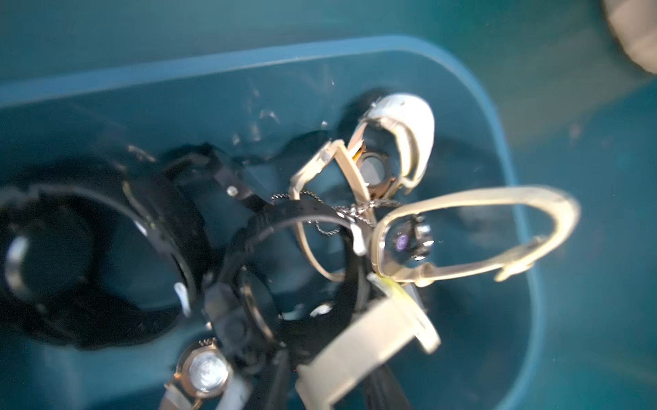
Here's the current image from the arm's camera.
The depth of the spot at pixel (334, 75) is 0.099m.
Between the spot at pixel (372, 108) and the spot at pixel (515, 140), the one that lies farther from the camera is the spot at pixel (515, 140).
The actual distance between the spot at pixel (513, 44) and the spot at pixel (552, 365) is close to 0.258m.
The range from the camera to the spot at pixel (552, 365) is 0.195m.
The z-distance from the camera to the spot at pixel (265, 68) is 0.086m.
The actual distance between the spot at pixel (265, 68) and the spot at pixel (515, 140) is close to 0.211m.
